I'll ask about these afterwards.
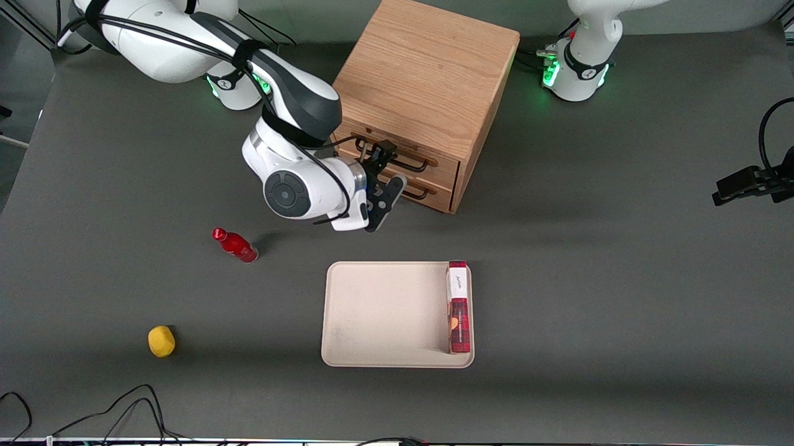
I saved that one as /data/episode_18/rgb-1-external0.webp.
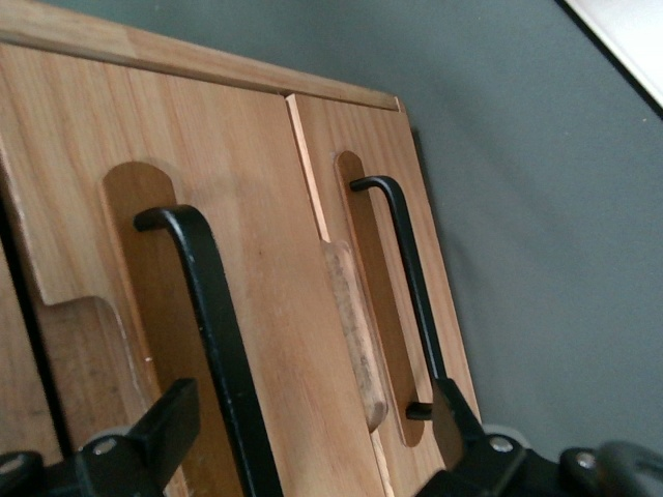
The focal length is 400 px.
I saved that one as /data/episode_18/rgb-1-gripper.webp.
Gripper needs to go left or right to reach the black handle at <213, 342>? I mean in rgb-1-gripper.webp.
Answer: left
